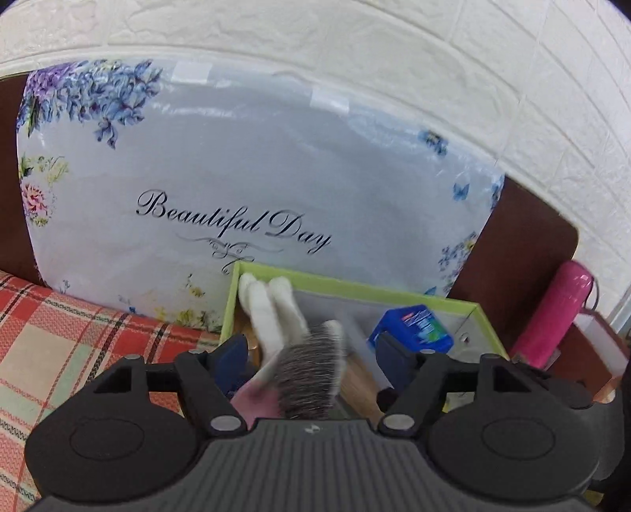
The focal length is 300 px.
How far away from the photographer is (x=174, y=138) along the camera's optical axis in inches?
7.56

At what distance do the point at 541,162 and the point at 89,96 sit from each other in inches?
18.08

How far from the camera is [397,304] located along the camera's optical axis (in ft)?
0.971

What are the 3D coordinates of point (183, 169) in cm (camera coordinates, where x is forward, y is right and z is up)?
(20.7, -10.1, 7.7)

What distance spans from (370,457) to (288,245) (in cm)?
21.7

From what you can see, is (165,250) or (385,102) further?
(165,250)

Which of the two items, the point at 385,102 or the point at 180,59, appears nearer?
the point at 180,59

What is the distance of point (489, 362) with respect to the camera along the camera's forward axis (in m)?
0.084

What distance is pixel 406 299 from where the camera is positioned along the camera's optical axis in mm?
293

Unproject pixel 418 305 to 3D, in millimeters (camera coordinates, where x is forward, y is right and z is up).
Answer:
(260, 100, -37)

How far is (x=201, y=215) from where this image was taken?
0.758 feet

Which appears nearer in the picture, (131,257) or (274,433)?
(274,433)

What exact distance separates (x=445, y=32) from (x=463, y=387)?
10.59 inches

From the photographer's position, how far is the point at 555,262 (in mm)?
306

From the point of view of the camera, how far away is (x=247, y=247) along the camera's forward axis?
0.832 feet

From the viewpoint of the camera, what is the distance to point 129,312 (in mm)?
281

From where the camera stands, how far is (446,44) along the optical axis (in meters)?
0.181

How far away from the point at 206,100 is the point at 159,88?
41 millimetres

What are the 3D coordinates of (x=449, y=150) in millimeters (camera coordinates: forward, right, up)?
(219, 119, 100)

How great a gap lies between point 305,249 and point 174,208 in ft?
0.395

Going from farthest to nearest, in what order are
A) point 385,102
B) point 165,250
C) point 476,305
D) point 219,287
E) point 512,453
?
point 476,305 → point 219,287 → point 165,250 → point 385,102 → point 512,453

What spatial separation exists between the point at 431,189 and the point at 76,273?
1.230 feet

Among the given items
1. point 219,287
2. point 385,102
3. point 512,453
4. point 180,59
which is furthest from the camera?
point 219,287
